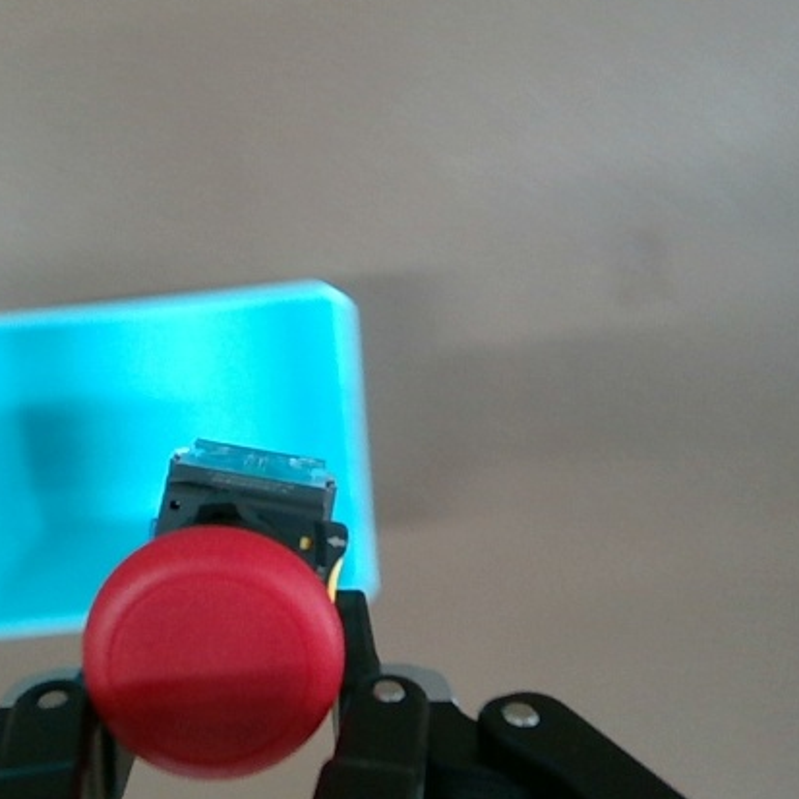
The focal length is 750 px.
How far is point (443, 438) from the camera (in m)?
0.316
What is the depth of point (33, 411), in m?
0.308
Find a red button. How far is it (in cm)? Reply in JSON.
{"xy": [215, 631], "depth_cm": 10.9}
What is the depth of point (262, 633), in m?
0.109
